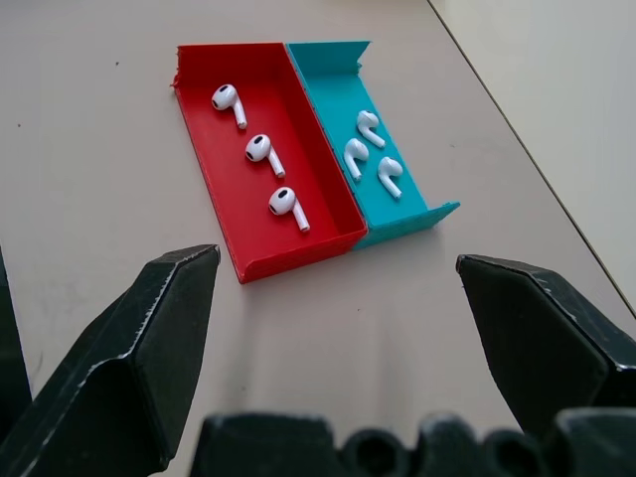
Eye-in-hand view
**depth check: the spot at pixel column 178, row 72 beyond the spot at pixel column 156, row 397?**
Yes.

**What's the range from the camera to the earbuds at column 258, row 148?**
24.9 cm.

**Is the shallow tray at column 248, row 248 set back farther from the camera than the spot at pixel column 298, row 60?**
No.

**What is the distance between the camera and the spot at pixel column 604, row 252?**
33.0 cm.

